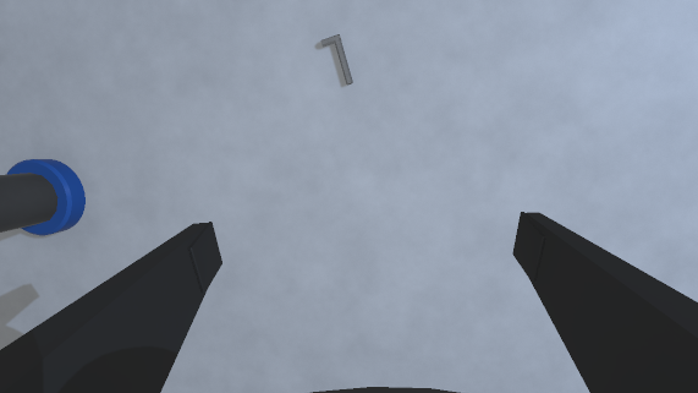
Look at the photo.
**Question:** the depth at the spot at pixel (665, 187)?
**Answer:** ~326 mm

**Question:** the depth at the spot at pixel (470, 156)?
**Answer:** ~349 mm

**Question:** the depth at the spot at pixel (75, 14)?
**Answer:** ~389 mm

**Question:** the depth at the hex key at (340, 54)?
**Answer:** ~347 mm

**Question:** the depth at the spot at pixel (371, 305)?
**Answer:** ~390 mm

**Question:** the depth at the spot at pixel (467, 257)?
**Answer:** ~366 mm

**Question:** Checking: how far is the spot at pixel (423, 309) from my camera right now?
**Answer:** ~382 mm

